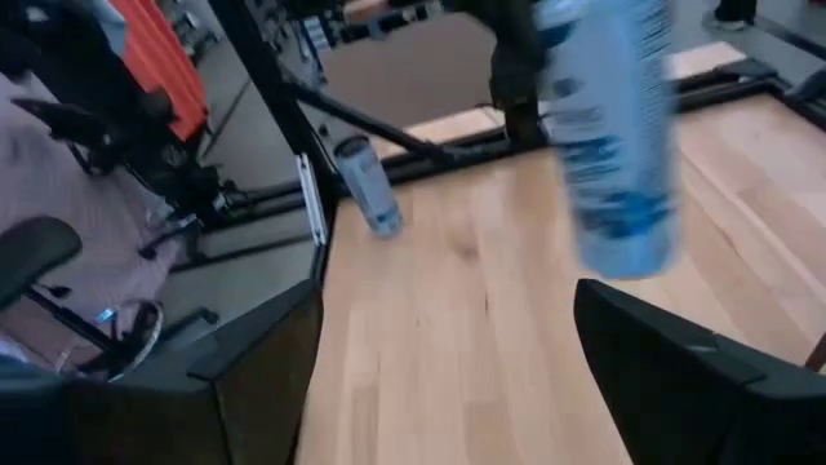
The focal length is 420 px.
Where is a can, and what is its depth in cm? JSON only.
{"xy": [359, 167], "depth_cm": 57.1}
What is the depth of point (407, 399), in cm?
46.3
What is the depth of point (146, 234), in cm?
248.1
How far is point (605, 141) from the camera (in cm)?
21.0
